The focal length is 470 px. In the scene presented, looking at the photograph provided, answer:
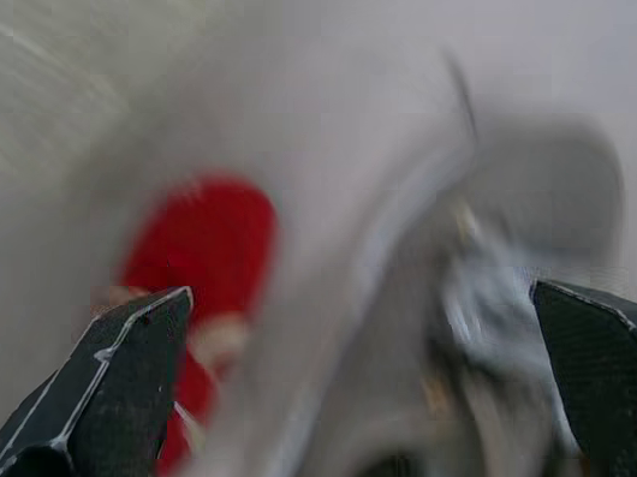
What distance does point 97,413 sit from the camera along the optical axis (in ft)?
0.203

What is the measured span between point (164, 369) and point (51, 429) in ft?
0.096

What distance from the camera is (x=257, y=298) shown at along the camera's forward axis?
0.798 ft

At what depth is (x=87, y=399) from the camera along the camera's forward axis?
60mm

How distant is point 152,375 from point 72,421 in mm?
22

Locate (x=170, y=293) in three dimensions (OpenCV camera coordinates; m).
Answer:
(-0.029, 0.011, 0.092)

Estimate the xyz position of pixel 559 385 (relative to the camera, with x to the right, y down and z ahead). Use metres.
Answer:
(0.048, 0.029, 0.092)

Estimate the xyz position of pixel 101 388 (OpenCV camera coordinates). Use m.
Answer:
(-0.029, 0.020, 0.063)

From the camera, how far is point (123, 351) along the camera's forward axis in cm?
7.0

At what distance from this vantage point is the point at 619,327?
7.2cm

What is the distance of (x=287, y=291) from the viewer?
0.245m

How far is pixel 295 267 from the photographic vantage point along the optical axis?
24.9 centimetres

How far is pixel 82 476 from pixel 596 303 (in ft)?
0.271

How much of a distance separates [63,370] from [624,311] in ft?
0.281

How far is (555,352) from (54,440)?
0.088 meters

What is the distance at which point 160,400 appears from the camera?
0.083 m

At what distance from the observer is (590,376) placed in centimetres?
8.0
